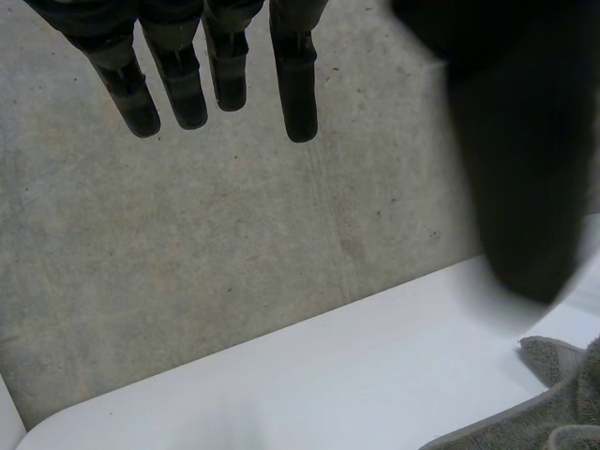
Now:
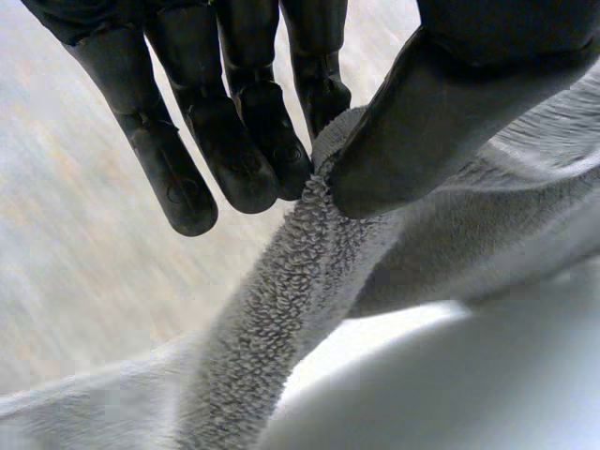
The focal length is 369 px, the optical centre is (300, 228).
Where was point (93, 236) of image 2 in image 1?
[122, 183]
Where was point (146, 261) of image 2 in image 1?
[167, 218]
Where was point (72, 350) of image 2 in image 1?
[83, 283]
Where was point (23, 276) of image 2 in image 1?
[51, 205]
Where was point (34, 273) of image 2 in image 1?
[61, 205]
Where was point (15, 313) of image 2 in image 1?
[38, 238]
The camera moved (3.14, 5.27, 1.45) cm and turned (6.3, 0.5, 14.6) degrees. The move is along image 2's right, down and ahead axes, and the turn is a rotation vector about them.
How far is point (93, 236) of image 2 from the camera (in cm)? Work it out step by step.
Match in image 1: (122, 183)
Lens distortion: small
Corrected for the turn = (122, 183) rotated by (-6.3, -0.5, -14.6) degrees = (118, 270)
Parallax in y = 270 − 236 = 34 px
Pixels from centre = 270 − 228 = 42 px
Depth = (focal length × move down − pixels from centre × move ahead) / parallax = (369 × 5.27 − 42 × 1.45) / 34 = (1944.63 − 60.9) / 34 = 1883.73 / 34 = 55.4 cm
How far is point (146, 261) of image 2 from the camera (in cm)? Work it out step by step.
Match in image 1: (167, 218)
Lens distortion: small
Corrected for the turn = (167, 218) rotated by (-6.3, -0.5, -14.6) degrees = (169, 293)
Parallax in y = 293 − 261 = 32 px
Pixels from centre = 293 − 228 = 65 px
Depth = (focal length × move down − pixels from centre × move ahead) / parallax = (369 × 5.27 − 65 × 1.45) / 32 = (1944.63 − 94.25) / 32 = 1850.38 / 32 = 57.8 cm
